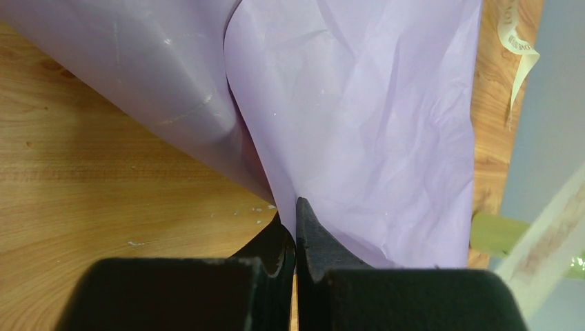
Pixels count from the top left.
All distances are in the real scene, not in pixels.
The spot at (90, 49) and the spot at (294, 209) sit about ninety-six millimetres from each other.
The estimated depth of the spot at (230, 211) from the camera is one hundred sixty-five millimetres.
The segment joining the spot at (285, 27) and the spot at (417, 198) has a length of two hundred nine millimetres.
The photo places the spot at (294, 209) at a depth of one hundred twenty-five millimetres.
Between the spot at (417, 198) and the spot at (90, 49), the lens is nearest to the spot at (90, 49).
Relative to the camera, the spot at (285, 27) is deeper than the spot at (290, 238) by seventy millimetres.
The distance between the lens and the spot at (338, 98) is one hundred ninety-six millimetres.
